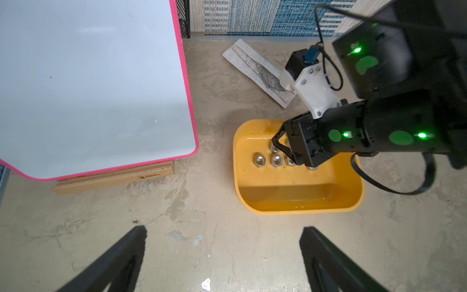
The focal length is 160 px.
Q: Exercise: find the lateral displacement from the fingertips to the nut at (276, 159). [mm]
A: Right by 108 millimetres.
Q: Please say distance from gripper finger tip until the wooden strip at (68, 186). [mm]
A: 307 millimetres.
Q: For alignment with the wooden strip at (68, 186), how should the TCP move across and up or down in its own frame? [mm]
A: Left by 256 millimetres; down by 90 millimetres.
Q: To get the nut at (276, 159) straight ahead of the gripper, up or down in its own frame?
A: Down.
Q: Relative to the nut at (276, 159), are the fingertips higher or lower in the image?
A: Lower.
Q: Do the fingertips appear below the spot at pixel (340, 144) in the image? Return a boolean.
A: True.
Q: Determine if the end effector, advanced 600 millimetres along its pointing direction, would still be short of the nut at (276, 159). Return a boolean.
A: False
